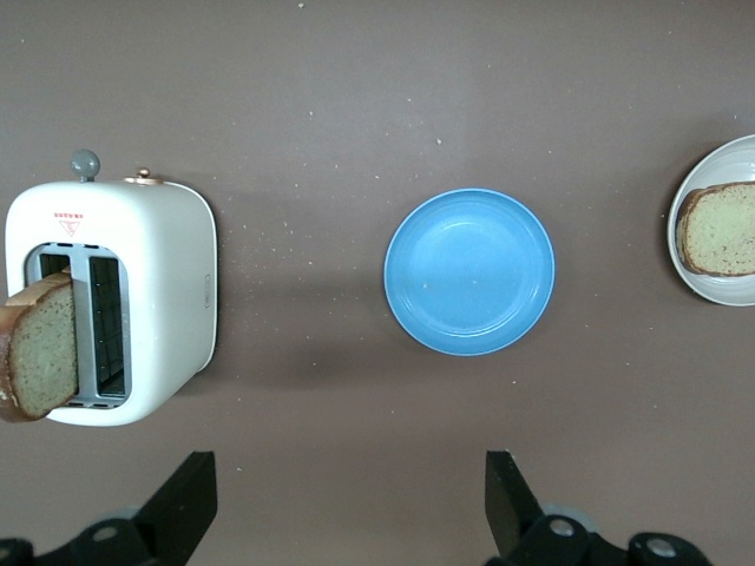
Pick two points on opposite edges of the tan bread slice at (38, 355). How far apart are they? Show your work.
True span ≈ 11.0 cm
Edges: (38, 282), (38, 419)
Span in pixels = 419 - 282 = 137 px
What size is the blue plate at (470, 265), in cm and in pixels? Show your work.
True span ≈ 19.8 cm
Edges: (385, 272), (553, 272)
Span in pixels = 553 - 385 = 168 px
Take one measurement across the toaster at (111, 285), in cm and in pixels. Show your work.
True span ≈ 21.9 cm
Edges: (111, 182), (111, 425)
Span in pixels = 425 - 182 = 243 px
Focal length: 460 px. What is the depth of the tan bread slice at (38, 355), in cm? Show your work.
Depth = focal length * true span / span in pixels = 460 * 11.0 / 137 = 36.9 cm
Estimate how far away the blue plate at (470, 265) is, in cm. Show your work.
Depth = focal length * true span / span in pixels = 460 * 19.8 / 168 = 54.2 cm
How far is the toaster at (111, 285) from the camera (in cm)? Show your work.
Depth = focal length * true span / span in pixels = 460 * 21.9 / 243 = 41.5 cm
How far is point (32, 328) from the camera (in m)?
0.349
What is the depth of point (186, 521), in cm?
12.9
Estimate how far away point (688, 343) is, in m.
0.580
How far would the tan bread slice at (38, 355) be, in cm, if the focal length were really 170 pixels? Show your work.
Depth = focal length * true span / span in pixels = 170 * 11.0 / 137 = 13.6 cm
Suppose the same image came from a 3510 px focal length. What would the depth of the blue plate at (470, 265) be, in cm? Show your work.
Depth = focal length * true span / span in pixels = 3510 * 19.8 / 168 = 413.7 cm
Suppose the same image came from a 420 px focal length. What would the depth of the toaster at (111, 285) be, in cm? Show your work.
Depth = focal length * true span / span in pixels = 420 * 21.9 / 243 = 37.9 cm
